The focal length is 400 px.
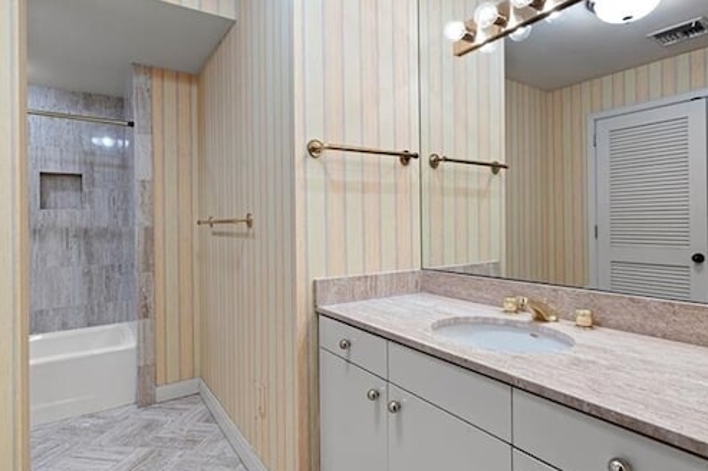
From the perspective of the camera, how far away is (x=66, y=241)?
3.18m

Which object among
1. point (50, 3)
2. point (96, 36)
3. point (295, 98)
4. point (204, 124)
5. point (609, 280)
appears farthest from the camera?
point (204, 124)

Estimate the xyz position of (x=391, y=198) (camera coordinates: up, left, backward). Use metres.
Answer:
(0.16, -0.16, -1.76)

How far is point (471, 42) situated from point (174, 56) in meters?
1.88

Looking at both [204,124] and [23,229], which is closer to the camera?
[23,229]

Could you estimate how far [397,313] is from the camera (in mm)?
1422

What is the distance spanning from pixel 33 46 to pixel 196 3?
118 cm

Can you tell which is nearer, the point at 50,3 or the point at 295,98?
the point at 295,98

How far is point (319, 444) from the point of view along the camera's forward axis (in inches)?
61.9

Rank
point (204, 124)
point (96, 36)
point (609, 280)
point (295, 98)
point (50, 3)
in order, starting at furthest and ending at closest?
point (204, 124), point (96, 36), point (50, 3), point (295, 98), point (609, 280)

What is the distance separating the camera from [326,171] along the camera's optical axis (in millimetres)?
1564

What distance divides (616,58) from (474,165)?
2.14ft

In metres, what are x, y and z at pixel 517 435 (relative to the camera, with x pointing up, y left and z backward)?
(-0.41, -0.34, -0.85)

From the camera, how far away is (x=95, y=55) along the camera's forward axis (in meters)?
2.48

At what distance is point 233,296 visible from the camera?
217 cm

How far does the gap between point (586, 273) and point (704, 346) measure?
355 mm

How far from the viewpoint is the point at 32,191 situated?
3.04 meters

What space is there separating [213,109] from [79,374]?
1896 millimetres

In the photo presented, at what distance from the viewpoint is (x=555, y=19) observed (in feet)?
4.68

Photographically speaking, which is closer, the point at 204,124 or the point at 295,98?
the point at 295,98

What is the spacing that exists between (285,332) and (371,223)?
0.56m

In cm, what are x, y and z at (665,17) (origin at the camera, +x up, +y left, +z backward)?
(62, -88, -114)

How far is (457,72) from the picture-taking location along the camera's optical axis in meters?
1.77
